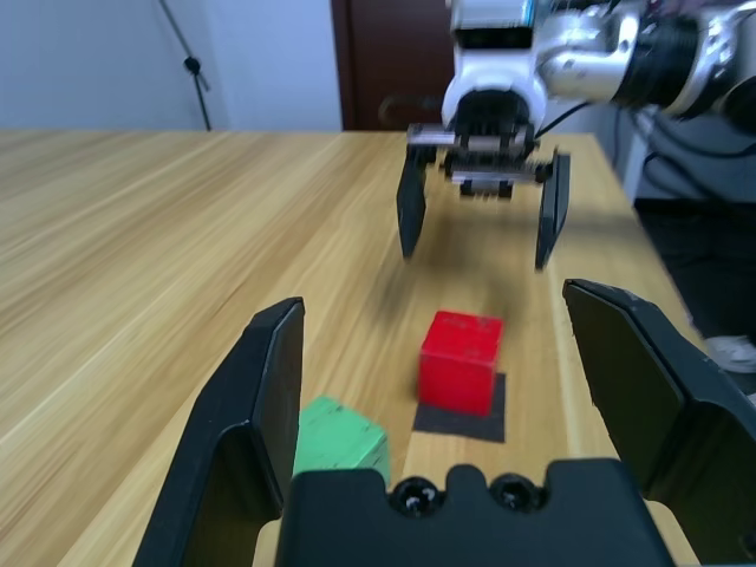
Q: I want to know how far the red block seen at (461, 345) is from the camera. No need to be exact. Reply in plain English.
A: The red block seen at (461, 345) sits 10 inches from the camera.
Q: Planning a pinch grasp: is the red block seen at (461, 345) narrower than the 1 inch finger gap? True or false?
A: False
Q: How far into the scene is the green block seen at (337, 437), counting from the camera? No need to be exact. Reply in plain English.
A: Relative to the camera, the green block seen at (337, 437) sits at a depth of 8 inches.
